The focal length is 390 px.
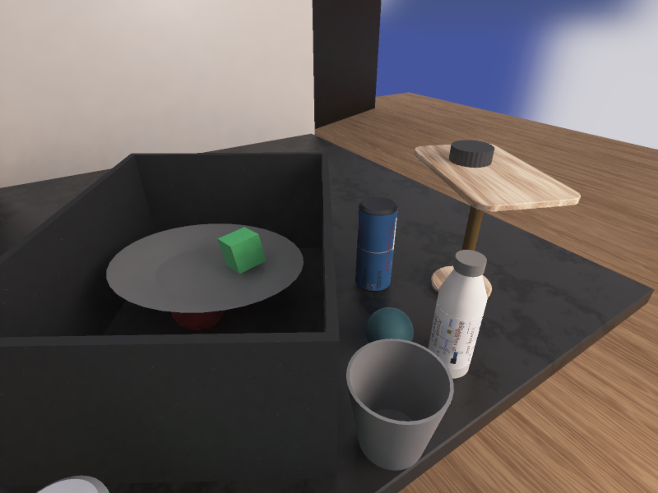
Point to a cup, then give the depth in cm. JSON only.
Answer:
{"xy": [397, 395], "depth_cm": 40.1}

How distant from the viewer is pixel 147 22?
0.928 m

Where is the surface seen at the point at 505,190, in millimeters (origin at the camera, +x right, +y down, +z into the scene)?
(197, -63, 439)

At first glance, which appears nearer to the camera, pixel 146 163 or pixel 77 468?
pixel 77 468

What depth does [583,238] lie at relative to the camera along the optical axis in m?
2.315

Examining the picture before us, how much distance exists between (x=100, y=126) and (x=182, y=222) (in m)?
0.517

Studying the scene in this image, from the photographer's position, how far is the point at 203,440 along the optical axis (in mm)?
319

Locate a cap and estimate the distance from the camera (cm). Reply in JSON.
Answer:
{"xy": [471, 154], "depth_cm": 49.2}

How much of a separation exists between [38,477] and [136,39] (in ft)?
3.056

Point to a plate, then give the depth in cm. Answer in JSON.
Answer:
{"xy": [200, 270], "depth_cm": 49.8}

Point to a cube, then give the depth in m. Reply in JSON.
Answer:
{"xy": [242, 250], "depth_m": 0.480}

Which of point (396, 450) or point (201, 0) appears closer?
point (396, 450)

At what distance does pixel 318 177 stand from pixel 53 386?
0.435 metres

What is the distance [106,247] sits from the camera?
1.680 feet

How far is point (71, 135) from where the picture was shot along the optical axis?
0.944 m

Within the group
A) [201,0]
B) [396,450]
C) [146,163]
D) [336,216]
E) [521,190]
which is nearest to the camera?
[396,450]

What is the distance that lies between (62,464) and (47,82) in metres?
0.873

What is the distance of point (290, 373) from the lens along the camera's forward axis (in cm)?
28.0

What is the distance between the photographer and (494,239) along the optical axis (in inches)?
28.14

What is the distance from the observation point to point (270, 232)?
0.580 metres

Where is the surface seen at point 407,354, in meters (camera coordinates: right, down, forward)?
(0.076, 0.104, 0.380)
